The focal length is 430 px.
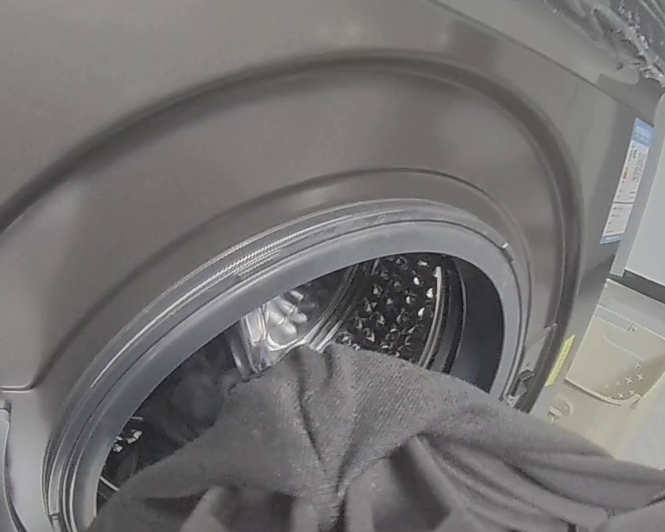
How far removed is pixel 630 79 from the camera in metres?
0.261

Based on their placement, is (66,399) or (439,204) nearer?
(66,399)

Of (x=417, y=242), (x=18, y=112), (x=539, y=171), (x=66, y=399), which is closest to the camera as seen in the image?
(x=18, y=112)

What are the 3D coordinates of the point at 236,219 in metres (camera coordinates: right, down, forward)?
(-0.036, -0.017, 0.156)

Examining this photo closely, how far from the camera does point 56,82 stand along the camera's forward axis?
0.308ft

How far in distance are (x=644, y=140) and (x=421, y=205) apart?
0.283m

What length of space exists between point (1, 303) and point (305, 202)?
0.117m

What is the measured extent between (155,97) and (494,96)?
15.9cm

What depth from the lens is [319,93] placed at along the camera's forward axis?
146 mm

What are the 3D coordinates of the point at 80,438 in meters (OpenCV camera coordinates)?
(-0.100, 0.076, 0.159)

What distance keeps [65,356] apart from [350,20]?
0.525 feet

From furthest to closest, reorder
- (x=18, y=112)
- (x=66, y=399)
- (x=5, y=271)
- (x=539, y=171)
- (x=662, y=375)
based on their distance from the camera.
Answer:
(x=662, y=375) → (x=539, y=171) → (x=66, y=399) → (x=5, y=271) → (x=18, y=112)

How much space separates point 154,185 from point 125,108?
0.031 meters

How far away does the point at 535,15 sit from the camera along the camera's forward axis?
173mm

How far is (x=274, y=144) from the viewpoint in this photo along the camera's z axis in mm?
148

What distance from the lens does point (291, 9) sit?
11.6 centimetres

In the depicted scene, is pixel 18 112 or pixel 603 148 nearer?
pixel 18 112

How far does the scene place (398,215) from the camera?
191 millimetres

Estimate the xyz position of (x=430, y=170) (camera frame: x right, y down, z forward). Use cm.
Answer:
(4.7, -4.5, 19.9)

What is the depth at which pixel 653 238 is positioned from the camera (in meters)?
2.020

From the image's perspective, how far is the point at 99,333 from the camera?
0.147m

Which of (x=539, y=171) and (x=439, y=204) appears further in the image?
(x=539, y=171)

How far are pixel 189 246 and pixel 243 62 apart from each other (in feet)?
0.225
